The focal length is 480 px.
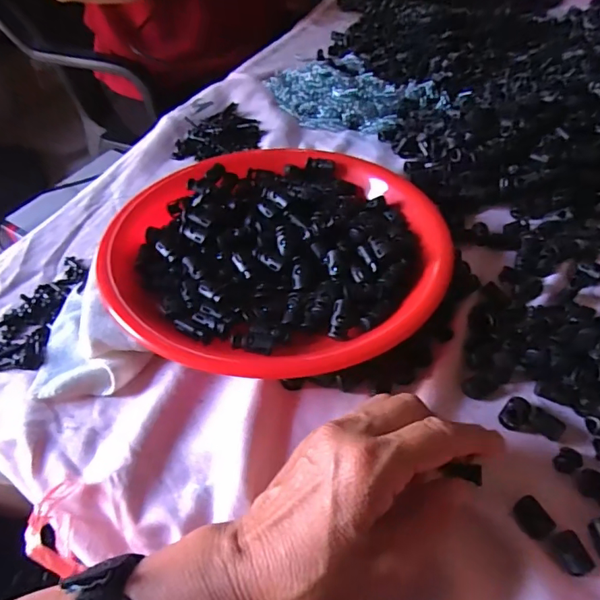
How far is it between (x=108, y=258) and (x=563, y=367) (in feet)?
1.061

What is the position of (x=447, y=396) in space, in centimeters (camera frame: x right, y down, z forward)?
(9.4, 6.2, 30.8)

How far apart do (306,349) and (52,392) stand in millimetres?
168

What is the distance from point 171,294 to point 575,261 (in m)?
0.308

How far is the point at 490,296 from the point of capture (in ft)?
1.165

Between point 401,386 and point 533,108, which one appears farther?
point 533,108

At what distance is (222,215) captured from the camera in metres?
0.382

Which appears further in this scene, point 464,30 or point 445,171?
point 464,30

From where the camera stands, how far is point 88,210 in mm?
445

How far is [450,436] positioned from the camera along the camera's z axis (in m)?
0.229

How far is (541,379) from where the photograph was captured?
1.007 feet

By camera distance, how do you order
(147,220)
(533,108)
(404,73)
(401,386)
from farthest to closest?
(404,73), (533,108), (147,220), (401,386)

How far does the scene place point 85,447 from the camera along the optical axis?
29.8cm

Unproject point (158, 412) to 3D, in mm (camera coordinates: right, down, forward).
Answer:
(-90, 71, 306)

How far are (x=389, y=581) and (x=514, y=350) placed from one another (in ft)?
0.577

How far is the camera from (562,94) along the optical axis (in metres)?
0.438

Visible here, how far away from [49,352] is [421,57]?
1.697 ft

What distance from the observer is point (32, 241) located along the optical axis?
1.365ft

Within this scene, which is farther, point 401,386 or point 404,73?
point 404,73

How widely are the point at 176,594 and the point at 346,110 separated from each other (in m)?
0.466

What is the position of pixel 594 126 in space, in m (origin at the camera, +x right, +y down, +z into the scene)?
(0.264, -0.156, 0.430)

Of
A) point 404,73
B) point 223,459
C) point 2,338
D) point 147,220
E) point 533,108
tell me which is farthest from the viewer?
point 404,73

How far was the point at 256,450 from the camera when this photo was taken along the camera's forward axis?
0.285m
